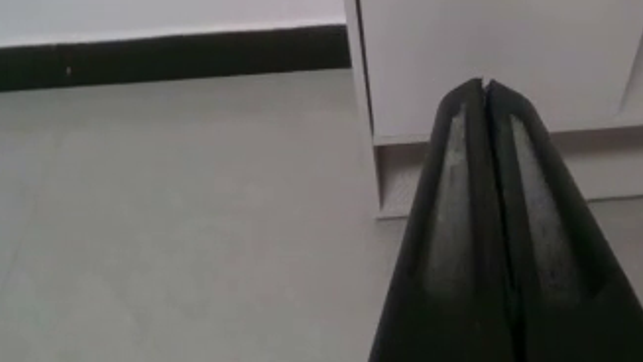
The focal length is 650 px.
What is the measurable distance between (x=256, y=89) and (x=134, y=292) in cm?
30.4

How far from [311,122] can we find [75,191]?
29.9 cm

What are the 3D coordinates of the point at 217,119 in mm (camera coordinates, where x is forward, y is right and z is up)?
(879, -135, 84)

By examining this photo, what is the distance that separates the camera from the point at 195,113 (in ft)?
2.918

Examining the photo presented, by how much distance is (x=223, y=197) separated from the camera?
0.815 m

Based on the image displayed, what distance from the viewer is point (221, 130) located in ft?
2.846

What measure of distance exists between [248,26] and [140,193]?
255 millimetres

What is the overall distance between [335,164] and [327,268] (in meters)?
0.141

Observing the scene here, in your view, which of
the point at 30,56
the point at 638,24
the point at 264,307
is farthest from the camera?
the point at 30,56

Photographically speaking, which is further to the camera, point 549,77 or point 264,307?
point 264,307

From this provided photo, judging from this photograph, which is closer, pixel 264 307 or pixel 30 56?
pixel 264 307

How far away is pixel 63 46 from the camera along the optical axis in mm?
889

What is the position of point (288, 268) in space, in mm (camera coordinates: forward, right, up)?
(749, -35, -98)

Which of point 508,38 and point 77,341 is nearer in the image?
point 508,38

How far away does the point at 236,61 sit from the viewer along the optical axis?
0.900m

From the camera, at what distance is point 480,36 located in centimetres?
54.4

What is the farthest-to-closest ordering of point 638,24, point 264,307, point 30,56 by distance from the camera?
point 30,56, point 264,307, point 638,24

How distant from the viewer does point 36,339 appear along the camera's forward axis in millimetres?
746

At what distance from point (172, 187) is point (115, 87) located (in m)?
0.197

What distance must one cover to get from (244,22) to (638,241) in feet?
1.880

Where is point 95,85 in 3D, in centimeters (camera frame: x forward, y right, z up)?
(93.5, -30.7, 13.4)

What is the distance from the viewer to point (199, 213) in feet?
2.648

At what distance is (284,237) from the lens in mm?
773
